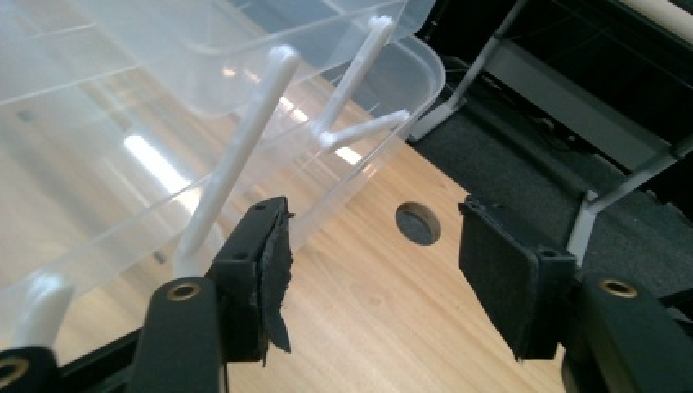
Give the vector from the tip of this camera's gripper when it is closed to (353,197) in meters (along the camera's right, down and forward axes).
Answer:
(-0.001, -0.006, 0.232)

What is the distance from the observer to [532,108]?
1.755 m

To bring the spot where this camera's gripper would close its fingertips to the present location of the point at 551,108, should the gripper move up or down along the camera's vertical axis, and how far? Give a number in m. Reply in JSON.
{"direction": "up", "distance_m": 0.355}

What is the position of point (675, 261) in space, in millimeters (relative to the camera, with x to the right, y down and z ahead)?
(1421, 279, 1521)

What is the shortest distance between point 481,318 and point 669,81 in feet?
5.670

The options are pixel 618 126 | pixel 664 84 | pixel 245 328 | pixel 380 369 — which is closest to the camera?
pixel 245 328

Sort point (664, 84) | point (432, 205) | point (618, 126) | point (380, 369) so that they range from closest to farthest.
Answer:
1. point (380, 369)
2. point (432, 205)
3. point (618, 126)
4. point (664, 84)

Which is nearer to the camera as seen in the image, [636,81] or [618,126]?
[618,126]

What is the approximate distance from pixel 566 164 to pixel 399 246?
172.2 cm

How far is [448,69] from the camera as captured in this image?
181.3cm

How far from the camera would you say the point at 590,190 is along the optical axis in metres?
1.584

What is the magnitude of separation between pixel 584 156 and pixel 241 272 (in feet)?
6.994

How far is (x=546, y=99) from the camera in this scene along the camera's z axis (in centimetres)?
139.9

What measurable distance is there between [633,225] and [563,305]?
1961 millimetres

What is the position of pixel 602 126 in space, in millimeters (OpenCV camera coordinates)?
(969, -262, 1332)

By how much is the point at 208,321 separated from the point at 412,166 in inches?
13.96

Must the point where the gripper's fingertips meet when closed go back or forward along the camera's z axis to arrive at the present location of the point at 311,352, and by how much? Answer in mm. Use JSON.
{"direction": "forward", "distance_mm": 137}

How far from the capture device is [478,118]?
67.09 inches

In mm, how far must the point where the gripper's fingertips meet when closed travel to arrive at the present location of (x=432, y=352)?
209

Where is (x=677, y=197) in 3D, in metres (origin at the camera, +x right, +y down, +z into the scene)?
(1.501, 0.005, 1.597)

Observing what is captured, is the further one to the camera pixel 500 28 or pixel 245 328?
pixel 500 28

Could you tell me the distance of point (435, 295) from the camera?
308mm

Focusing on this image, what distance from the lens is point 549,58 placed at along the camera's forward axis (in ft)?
4.995

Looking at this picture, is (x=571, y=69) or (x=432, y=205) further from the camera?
(x=571, y=69)

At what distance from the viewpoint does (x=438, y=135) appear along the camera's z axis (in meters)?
1.546

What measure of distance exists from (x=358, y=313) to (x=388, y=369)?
0.045 metres

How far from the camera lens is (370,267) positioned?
11.97 inches
